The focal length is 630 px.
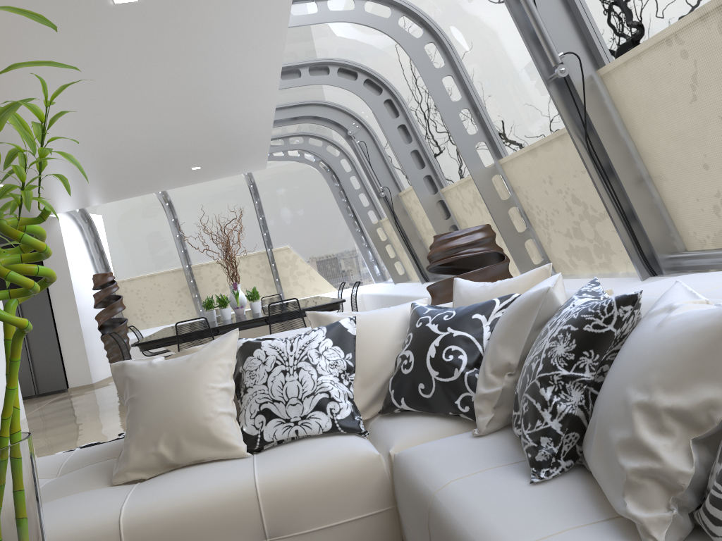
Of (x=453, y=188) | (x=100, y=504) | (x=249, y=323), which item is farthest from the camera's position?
(x=249, y=323)

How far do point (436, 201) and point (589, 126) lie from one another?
3.07 metres

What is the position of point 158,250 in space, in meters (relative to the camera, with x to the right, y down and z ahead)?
(-3.72, -0.37, 11.50)

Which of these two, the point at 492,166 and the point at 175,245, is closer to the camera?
the point at 492,166

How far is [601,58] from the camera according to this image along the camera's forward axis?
343cm

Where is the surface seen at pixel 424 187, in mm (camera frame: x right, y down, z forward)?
(670, -869, 6561)

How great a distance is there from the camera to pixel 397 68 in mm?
6035

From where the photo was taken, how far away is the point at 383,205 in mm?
8060

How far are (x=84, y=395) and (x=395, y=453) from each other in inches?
338

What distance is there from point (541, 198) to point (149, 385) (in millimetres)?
3249

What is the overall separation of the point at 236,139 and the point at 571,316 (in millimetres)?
6368

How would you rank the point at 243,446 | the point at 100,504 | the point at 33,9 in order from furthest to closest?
1. the point at 33,9
2. the point at 243,446
3. the point at 100,504

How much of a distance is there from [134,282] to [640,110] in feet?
33.2

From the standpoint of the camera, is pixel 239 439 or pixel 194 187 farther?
pixel 194 187

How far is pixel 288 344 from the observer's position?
8.75ft

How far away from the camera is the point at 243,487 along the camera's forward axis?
7.11ft

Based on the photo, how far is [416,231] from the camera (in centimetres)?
804

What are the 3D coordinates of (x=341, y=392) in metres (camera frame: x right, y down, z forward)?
(-0.08, 0.50, 2.54)

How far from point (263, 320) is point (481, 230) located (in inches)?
147

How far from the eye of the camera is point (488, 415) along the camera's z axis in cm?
208

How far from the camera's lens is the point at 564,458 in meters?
1.65

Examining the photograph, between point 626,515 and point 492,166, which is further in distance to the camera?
point 492,166

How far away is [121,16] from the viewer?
12.5ft
